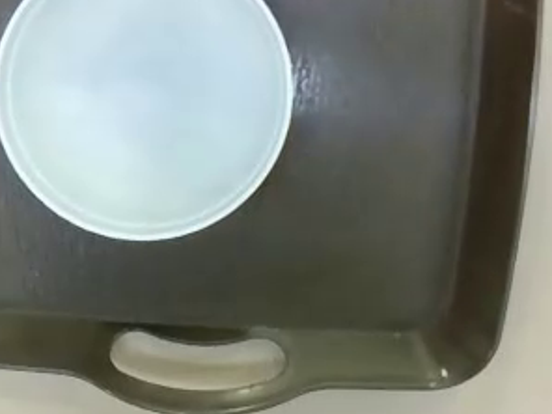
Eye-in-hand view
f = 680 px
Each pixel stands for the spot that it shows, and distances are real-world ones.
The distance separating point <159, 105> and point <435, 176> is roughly 5 in.
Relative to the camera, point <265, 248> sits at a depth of 13 in.
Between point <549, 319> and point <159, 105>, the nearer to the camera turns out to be point <159, 105>.
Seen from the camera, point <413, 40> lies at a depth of 12 in.
